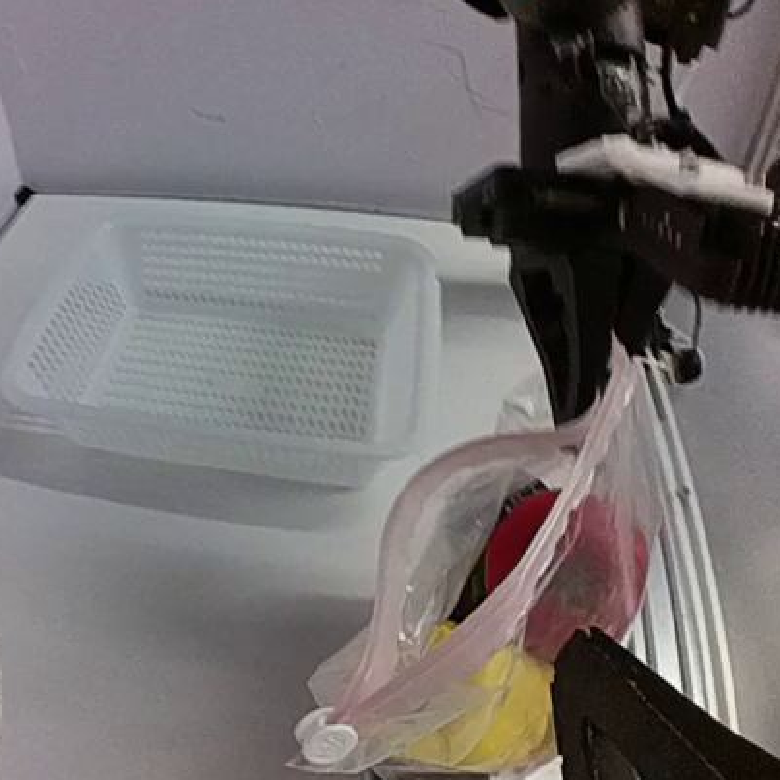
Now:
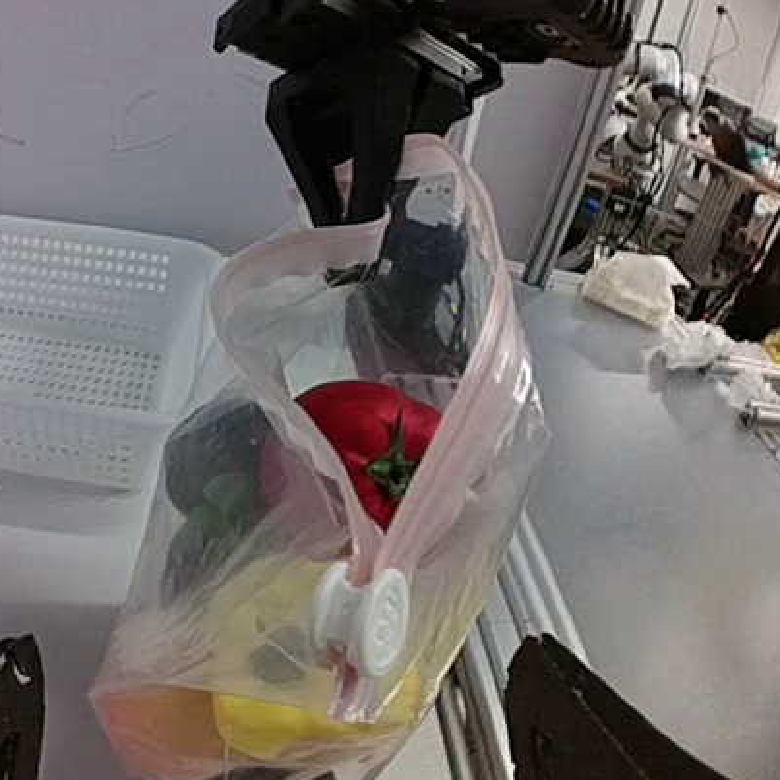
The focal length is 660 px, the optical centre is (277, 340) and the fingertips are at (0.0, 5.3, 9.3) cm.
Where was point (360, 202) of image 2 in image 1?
[574, 393]
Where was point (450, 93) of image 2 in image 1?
[655, 283]
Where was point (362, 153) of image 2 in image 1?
[574, 348]
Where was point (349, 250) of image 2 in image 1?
[553, 445]
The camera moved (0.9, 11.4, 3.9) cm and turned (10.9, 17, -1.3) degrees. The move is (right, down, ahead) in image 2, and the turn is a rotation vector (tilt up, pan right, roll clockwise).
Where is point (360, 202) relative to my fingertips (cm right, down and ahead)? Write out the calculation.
In image 1: (574, 393)
Lens distortion: significant, but it mostly cancels in the depth
Corrected for the turn = (574, 393) rotated by (-10.9, -17, 1.3) degrees = (364, 518)
Parallax in y = 518 - 202 = 316 px
Pixels from centre = 518 - 340 = 178 px
Depth = (focal length * move down - pixels from centre * move ahead) / parallax = (660 * 11.4 - 178 * 3.9) / 316 = (7524 - 694.2) / 316 = 6829.8 / 316 = 21.6 cm
Right of the camera = (x - centre x) * depth / focal length = (360 - 277) * 21.6 / 660 = 2.7 cm
Down from the camera = (y - centre y) * depth / focal length = (202 - 340) * 21.6 / 660 = -4.5 cm
From the fingertips = (right, down, depth) - fingertips = (2.7, -4.5, 21.6) - (0.0, 5.3, 9.3) = (2.7, -9.8, 12.3) cm
Would closing now pinch that exact spot? no
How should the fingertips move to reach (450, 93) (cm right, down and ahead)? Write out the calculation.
In image 1: (655, 283)
Lens distortion: significant, but it mostly cancels in the depth
Corrected for the turn = (655, 283) rotated by (-10.9, -17, 1.3) degrees = (427, 415)
Parallax in y = 415 - 93 = 322 px
Pixels from centre = 415 - 340 = 75 px
Depth = (focal length * move down - pixels from centre * move ahead) / parallax = (660 * 11.4 - 75 * 3.9) / 322 = (7524 - 292.5) / 322 = 7231.5 / 322 = 22.5 cm
Right of the camera ≈ 6.3 cm
Down from the camera ≈ -9.1 cm
From the fingertips = (right, down, depth) - fingertips = (6.3, -9.1, 22.5) - (0.0, 5.3, 9.3) = (6.3, -14.4, 13.2) cm
Would closing now pinch that exact spot? no
